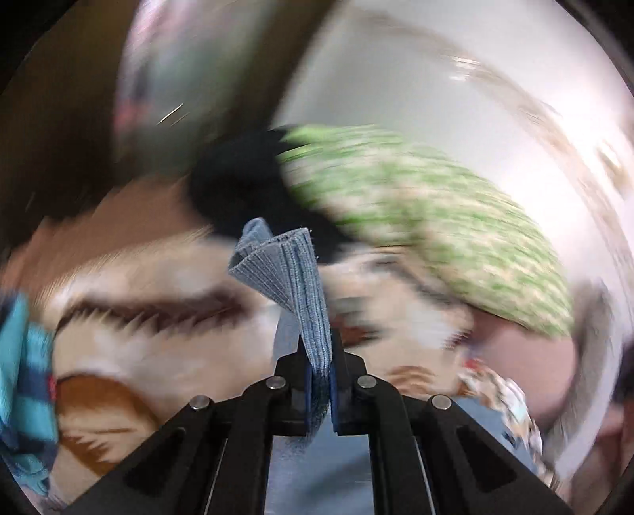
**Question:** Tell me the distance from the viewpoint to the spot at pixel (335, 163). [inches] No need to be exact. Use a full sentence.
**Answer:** The spot at pixel (335, 163) lies at roughly 13 inches from the camera.

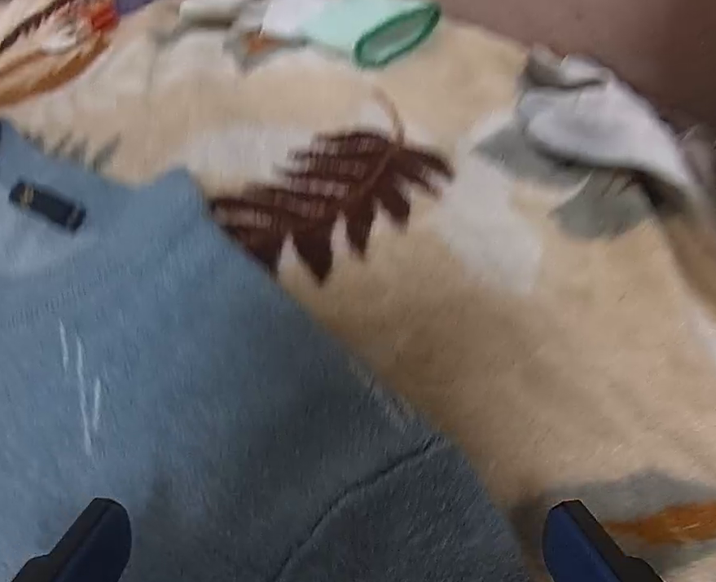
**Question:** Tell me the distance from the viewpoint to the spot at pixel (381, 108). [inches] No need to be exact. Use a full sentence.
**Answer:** The spot at pixel (381, 108) lies at roughly 8 inches from the camera.

